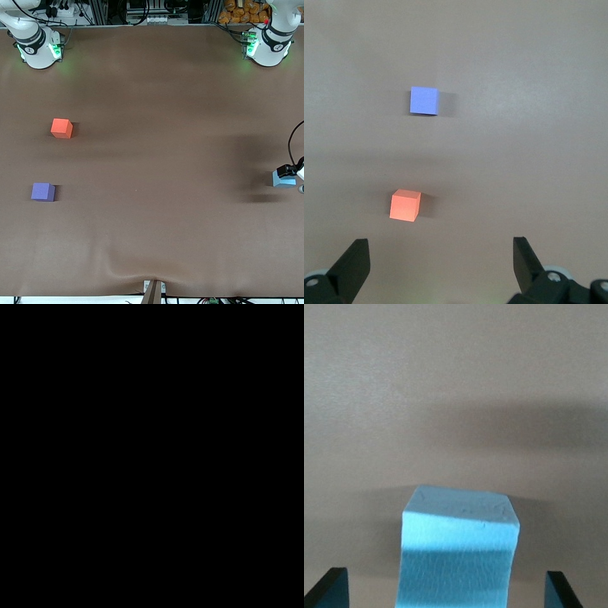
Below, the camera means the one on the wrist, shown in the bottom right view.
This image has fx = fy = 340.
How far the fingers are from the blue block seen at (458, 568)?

Around 0.5 in, I'd say.

